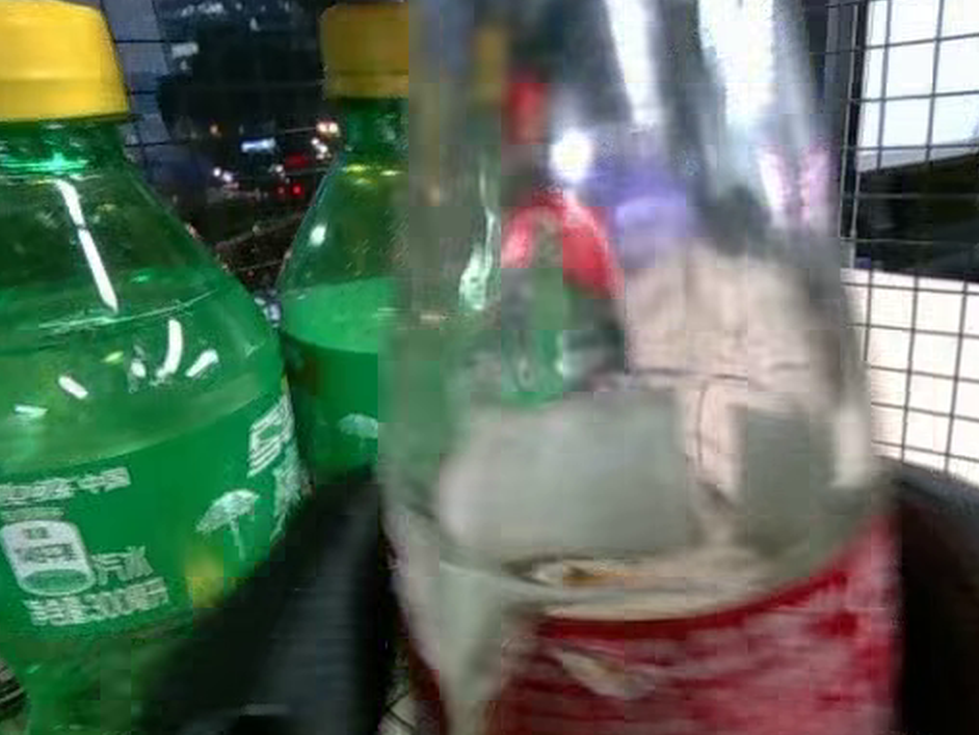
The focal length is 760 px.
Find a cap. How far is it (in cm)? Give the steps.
Location: (363, 35)
Edges: (365, 4), (365, 97)
Size in the image = 97 - 4 = 93 px
True size ≈ 1.7 cm
Depth = focal length × true size / size in the image = 760 × 1.7 / 93 = 13.9 cm
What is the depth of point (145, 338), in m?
0.120
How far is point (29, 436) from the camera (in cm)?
11.0
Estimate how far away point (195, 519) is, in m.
0.123
